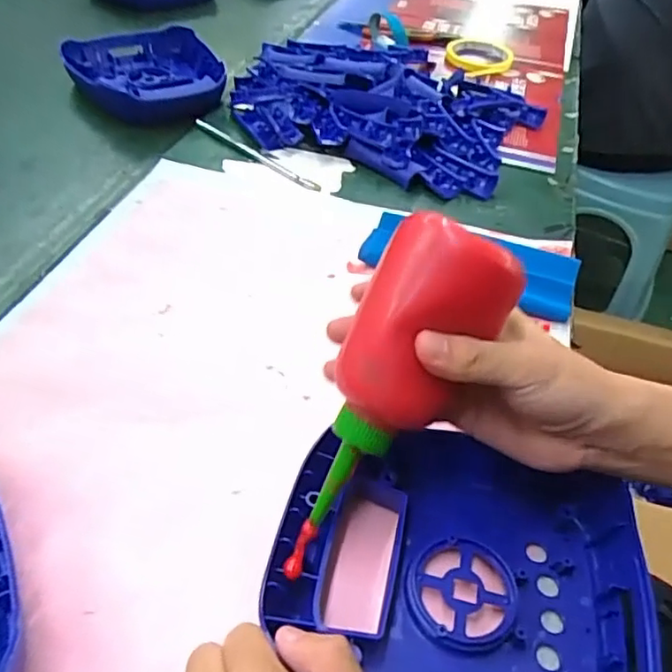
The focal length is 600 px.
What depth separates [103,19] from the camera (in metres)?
0.958

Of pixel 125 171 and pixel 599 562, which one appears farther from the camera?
pixel 125 171

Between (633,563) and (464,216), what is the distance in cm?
35.0

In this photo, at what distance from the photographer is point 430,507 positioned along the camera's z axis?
0.351m

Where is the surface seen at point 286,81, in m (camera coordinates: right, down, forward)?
(-0.058, -0.294, 0.694)

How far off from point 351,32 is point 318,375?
2.140ft

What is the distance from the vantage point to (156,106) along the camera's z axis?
0.650 metres

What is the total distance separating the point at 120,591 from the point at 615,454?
261 millimetres

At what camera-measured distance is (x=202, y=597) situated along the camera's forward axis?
306mm

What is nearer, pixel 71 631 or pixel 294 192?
pixel 71 631

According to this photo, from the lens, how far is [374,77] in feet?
2.263

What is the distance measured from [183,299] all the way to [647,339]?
96.2 cm

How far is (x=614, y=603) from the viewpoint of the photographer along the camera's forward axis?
308 mm

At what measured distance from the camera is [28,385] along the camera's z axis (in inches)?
15.29

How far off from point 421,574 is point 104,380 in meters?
0.235

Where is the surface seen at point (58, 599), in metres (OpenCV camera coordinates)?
(-0.139, 0.132, 0.300)

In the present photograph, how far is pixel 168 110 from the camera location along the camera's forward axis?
0.655 m

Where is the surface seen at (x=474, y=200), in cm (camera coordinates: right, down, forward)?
(13.7, -13.5, 59.6)

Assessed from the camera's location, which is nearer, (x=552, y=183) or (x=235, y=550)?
(x=235, y=550)

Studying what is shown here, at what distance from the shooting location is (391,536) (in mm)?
335

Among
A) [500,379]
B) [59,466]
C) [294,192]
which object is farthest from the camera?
[294,192]

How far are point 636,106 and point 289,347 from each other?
112.0cm

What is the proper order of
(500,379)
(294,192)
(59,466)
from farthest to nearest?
(294,192)
(59,466)
(500,379)
